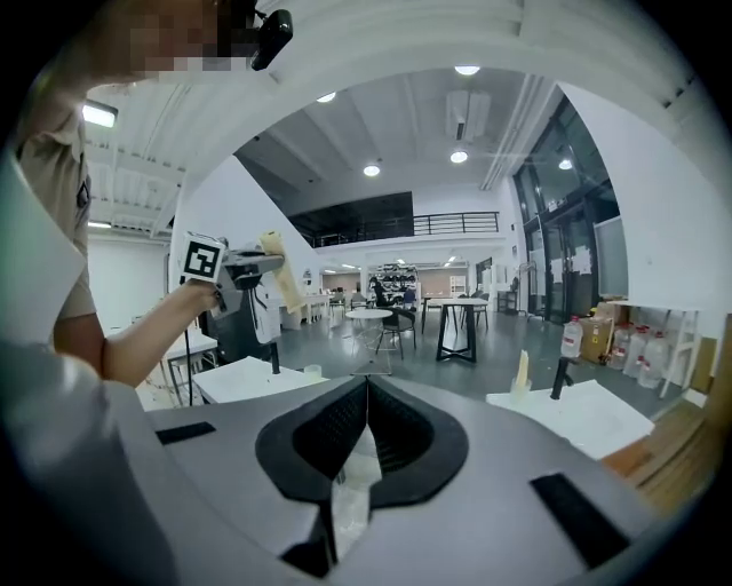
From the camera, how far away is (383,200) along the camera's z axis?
24.225 feet

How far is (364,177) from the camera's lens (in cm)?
682.9

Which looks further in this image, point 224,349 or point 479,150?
point 479,150

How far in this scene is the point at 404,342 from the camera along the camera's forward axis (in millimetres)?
2877

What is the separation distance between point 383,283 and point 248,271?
6.84 meters

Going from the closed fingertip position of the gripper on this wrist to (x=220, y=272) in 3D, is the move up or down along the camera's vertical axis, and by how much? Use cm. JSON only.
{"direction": "up", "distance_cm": 8.3}

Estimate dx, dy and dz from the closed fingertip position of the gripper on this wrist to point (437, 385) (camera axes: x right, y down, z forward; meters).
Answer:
(0.688, 0.889, 1.400)

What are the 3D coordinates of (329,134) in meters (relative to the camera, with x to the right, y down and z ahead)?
(-1.355, -5.459, 4.741)

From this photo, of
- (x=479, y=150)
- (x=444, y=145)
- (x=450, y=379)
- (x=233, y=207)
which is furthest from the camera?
(x=444, y=145)

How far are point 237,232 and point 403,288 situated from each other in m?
5.76

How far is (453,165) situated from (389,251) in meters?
4.58

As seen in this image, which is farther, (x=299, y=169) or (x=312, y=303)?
(x=299, y=169)

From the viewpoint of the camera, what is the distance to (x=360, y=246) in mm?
6920

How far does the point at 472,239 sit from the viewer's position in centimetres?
563.5

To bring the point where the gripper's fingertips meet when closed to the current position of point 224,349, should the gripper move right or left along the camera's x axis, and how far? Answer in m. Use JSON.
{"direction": "left", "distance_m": 1.672}

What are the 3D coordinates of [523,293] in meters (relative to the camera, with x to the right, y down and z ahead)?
(4.806, 0.115, 4.280)

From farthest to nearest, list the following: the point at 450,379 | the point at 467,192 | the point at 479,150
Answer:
the point at 467,192 → the point at 479,150 → the point at 450,379

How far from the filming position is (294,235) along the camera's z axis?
4532 mm

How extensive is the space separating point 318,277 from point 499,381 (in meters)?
5.47

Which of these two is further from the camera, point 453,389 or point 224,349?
point 224,349

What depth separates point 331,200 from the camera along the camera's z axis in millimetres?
7449

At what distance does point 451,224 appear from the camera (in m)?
6.10

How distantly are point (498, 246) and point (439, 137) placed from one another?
4462 mm

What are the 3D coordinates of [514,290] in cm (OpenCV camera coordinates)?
(474.0, 0.9, 462.2)

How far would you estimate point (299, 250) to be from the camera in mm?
4698

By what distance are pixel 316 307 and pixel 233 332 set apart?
3.49m

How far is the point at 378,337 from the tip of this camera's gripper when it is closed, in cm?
329.0
